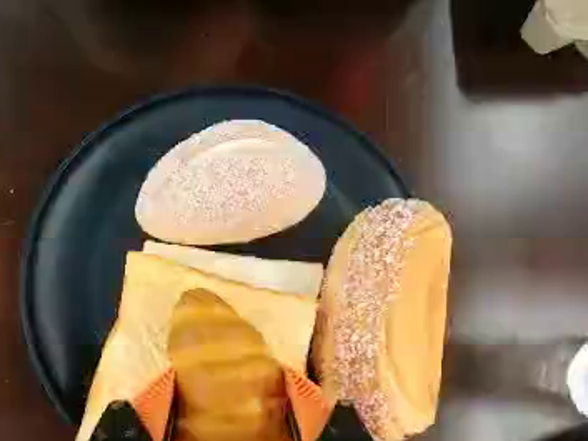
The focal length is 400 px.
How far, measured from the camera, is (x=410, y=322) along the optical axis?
0.213 meters

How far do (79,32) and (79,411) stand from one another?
24.8 cm

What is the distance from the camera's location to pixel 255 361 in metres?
0.168

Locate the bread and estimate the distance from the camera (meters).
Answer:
[124,343], 0.187 meters

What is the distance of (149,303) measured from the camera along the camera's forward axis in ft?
0.644

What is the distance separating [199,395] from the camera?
0.153m

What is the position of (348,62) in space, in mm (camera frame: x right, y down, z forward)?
(37, -109, 325)

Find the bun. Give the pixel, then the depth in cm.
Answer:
[385,310], 20.7 cm

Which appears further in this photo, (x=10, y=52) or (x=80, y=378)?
(x=10, y=52)

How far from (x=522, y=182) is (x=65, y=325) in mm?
332

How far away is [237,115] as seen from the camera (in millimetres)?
281

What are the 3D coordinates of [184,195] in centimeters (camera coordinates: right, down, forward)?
(-5.8, -1.3, 21.2)

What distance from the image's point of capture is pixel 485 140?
0.333 m

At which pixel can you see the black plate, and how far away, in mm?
(57,248), 222 mm

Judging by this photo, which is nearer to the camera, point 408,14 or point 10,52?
point 10,52

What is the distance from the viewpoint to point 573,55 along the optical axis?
37.9cm

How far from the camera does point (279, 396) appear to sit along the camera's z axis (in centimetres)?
16.4

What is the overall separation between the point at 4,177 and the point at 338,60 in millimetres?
242

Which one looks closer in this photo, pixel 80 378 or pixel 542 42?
pixel 80 378

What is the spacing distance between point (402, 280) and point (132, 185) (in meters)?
0.171
